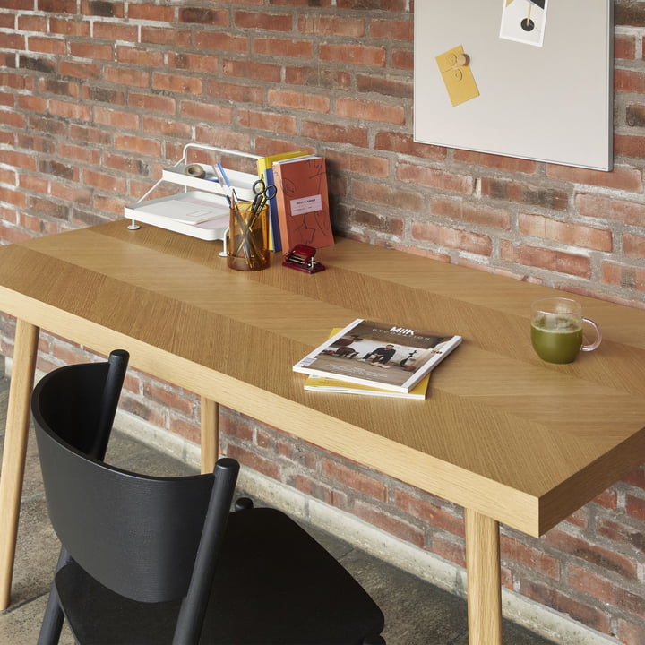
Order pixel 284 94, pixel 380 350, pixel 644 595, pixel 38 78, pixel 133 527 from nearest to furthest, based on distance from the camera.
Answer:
1. pixel 133 527
2. pixel 380 350
3. pixel 644 595
4. pixel 284 94
5. pixel 38 78

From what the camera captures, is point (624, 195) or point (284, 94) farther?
point (284, 94)

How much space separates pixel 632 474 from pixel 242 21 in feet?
5.06

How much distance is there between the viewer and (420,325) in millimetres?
1885

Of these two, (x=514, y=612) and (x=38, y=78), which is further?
(x=38, y=78)

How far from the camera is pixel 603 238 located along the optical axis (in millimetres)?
2006

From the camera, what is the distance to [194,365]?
1724 mm

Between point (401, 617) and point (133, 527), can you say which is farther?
point (401, 617)

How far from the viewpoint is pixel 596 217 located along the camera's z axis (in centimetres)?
200

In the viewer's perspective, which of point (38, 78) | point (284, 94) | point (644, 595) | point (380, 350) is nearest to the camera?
point (380, 350)

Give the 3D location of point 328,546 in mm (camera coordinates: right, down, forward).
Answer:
(17, 645, 2688)

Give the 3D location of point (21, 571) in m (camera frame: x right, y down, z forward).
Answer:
(-0.82, 0.68, 2.55)

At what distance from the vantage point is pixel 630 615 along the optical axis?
83.9 inches

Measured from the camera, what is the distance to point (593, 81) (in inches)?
74.7

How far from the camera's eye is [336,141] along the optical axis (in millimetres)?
2441

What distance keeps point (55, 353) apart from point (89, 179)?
0.73 metres

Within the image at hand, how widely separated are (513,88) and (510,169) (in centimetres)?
18

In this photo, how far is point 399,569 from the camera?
259 cm

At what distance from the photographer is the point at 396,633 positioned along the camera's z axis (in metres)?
2.31

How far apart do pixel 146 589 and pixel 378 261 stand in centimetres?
120

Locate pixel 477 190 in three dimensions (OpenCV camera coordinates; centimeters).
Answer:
(37, -31, 220)

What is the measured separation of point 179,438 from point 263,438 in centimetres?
41

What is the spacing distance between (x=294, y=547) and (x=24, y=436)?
858mm
